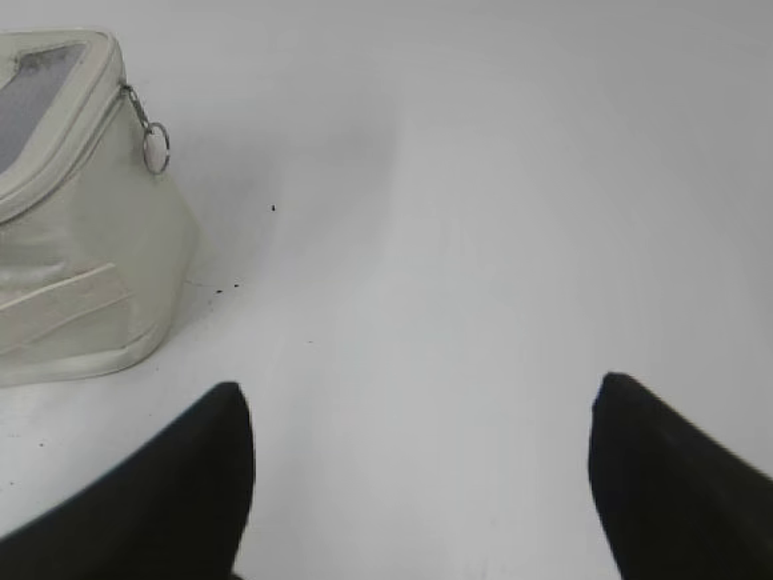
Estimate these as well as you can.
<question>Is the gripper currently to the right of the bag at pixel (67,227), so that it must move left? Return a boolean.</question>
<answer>True</answer>
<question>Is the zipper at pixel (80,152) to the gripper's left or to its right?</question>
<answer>Left.</answer>
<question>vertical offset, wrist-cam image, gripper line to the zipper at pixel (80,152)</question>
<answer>0.6 cm up.</answer>
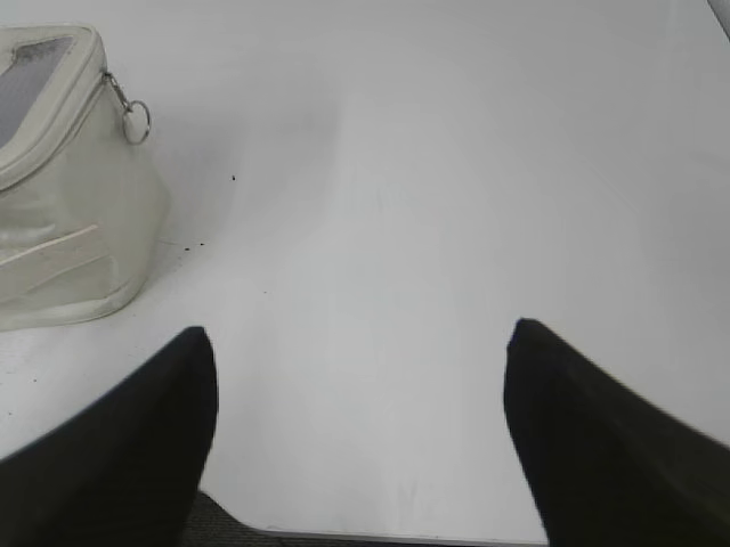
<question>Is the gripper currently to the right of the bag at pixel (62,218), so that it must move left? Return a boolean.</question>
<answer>True</answer>
